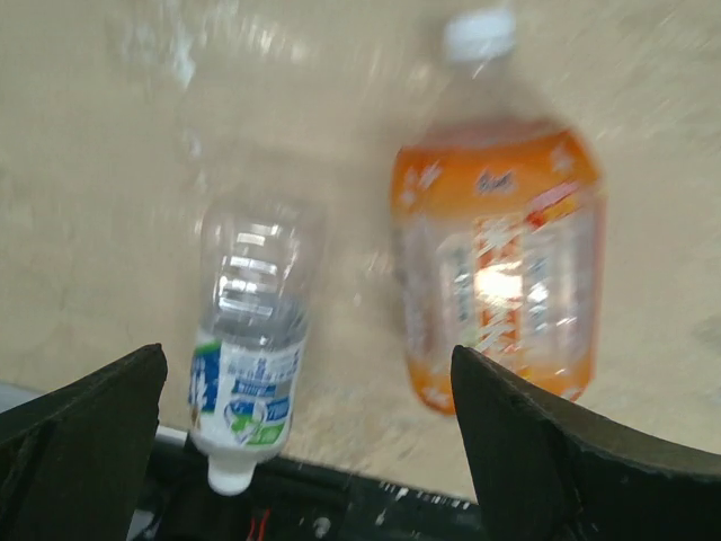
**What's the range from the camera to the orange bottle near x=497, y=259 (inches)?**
About 8.7 in.

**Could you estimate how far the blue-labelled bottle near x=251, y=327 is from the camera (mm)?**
About 248 mm.

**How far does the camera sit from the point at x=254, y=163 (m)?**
About 0.283 m.

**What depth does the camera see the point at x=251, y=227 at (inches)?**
About 9.9 in.

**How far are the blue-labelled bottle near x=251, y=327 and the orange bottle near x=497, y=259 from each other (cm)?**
About 12.6 cm.

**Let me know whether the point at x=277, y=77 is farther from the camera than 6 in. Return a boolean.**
True

